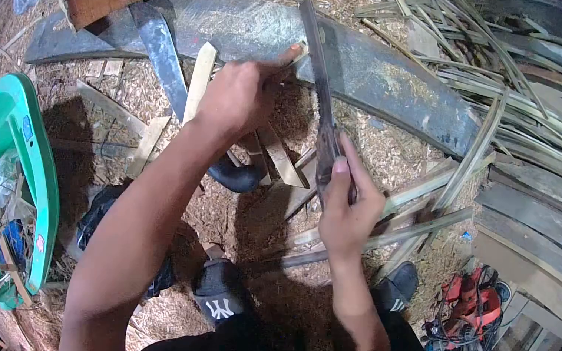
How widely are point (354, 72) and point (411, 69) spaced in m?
0.113

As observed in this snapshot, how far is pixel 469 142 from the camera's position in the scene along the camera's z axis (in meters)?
0.347

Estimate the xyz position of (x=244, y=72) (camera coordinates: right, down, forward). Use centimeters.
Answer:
(-3.9, -11.4, 23.2)

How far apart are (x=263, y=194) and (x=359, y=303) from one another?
23.2 cm

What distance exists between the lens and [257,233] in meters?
0.411

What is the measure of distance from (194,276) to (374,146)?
0.436 m

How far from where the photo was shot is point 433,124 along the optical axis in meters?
0.332

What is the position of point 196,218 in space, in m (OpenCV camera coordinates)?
(-0.153, 0.077, 0.387)

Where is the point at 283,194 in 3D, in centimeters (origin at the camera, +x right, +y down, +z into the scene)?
(0.5, 3.2, 38.8)

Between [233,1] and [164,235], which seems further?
[233,1]

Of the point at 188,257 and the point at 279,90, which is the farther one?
the point at 188,257

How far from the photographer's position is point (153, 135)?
1.068 ft

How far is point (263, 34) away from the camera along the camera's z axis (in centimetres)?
27.4

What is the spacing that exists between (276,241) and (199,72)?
32.0 centimetres

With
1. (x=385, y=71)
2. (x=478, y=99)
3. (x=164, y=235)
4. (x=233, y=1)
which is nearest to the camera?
(x=164, y=235)

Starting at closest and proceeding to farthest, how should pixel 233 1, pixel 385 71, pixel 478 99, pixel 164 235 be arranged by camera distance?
pixel 164 235, pixel 233 1, pixel 385 71, pixel 478 99

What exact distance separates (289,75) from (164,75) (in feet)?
0.611

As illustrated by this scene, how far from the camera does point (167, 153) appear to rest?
21.8 cm

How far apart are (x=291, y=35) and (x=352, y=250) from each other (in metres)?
0.294

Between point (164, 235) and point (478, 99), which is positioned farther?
point (478, 99)

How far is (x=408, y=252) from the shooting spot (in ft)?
1.413

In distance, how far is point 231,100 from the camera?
0.775ft

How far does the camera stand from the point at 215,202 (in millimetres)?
388
